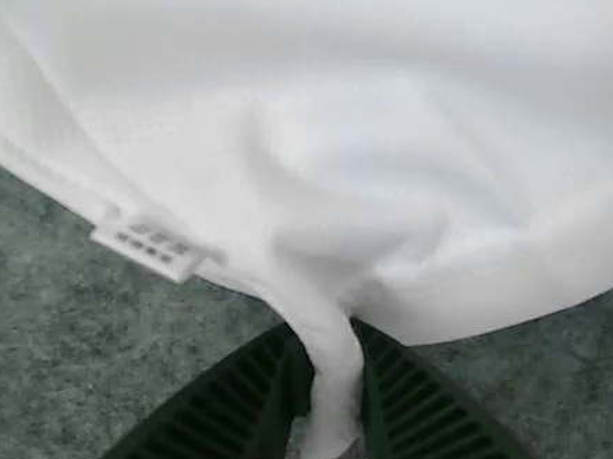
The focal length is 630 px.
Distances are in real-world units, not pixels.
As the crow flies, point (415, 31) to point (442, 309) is 2 in.
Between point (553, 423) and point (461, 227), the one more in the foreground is point (461, 227).
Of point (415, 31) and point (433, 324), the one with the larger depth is point (433, 324).
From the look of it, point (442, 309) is 4 in from the camera.
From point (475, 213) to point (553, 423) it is 2 in.
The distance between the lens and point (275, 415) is 4 in.
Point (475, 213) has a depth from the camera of 4 in.
